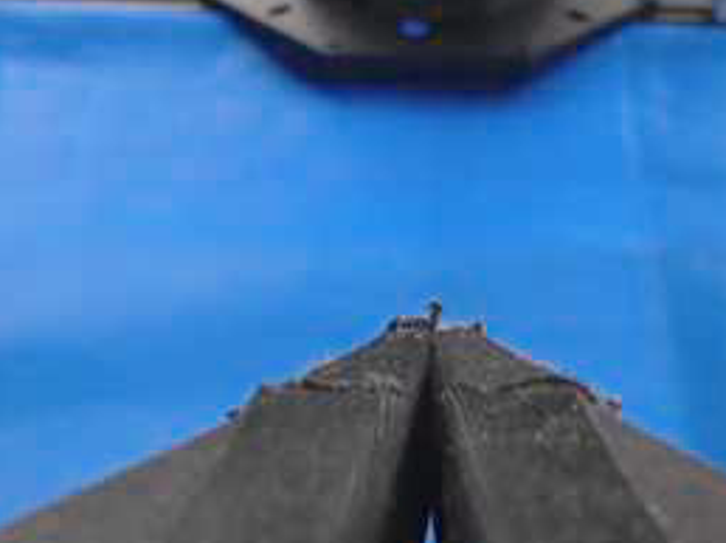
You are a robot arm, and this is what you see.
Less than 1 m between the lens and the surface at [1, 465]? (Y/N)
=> Y
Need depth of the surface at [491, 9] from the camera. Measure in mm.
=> 783 mm
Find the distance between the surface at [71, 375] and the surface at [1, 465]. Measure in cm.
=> 4.7 cm
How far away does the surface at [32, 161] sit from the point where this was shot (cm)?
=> 70.5 cm
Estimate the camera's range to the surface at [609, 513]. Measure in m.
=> 0.108 m
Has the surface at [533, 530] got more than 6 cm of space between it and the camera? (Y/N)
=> Y
